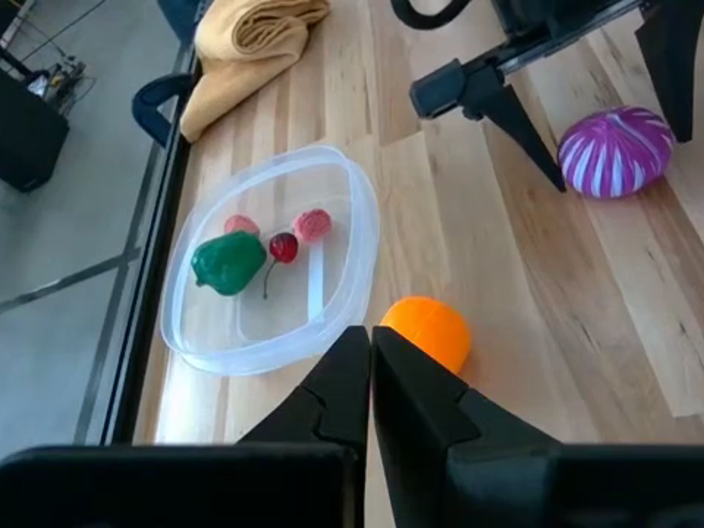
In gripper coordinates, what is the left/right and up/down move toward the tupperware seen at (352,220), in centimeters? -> 0.3 centimeters to the right / 3.4 centimeters down
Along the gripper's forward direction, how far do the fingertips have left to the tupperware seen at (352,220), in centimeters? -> 25.7 centimeters
